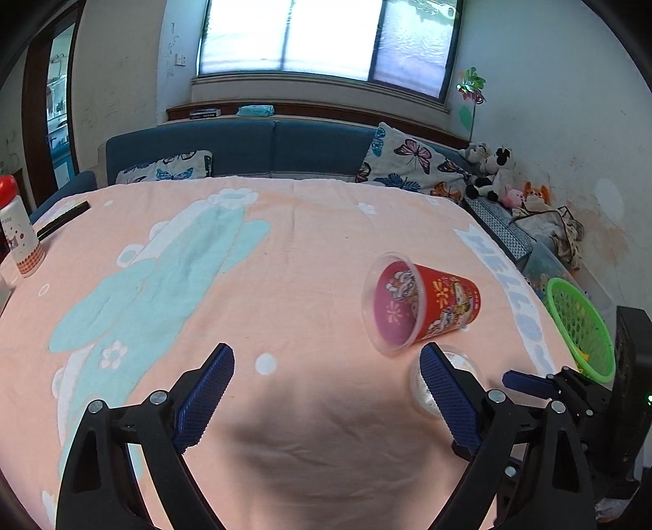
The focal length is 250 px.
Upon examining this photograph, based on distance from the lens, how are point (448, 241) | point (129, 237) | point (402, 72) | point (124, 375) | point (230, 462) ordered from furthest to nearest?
point (402, 72)
point (448, 241)
point (129, 237)
point (124, 375)
point (230, 462)

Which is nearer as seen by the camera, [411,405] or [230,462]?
[230,462]

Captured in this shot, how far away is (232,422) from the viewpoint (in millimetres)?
162

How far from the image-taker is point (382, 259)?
23.8 cm

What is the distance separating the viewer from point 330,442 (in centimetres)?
16.2

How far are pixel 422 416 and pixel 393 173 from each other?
3.712ft

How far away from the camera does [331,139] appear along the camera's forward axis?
1095mm

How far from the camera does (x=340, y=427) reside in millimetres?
172

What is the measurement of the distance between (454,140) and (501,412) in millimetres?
1852

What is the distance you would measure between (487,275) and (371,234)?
0.212 m

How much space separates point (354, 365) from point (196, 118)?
149.3cm

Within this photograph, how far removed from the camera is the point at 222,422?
0.160m

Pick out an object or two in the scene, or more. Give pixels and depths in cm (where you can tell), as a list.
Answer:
- red cup [431, 306]: 19.2 cm
- window [326, 37]
- bench [285, 253]: 32.2 cm

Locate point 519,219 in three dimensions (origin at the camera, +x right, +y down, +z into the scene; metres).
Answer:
(0.925, -0.274, 0.907)

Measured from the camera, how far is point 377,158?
109.5 cm

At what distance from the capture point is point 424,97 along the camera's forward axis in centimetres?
155.5

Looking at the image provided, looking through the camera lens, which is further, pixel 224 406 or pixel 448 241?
pixel 448 241

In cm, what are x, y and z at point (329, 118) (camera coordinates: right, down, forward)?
(2.9, -93.5, 126.5)
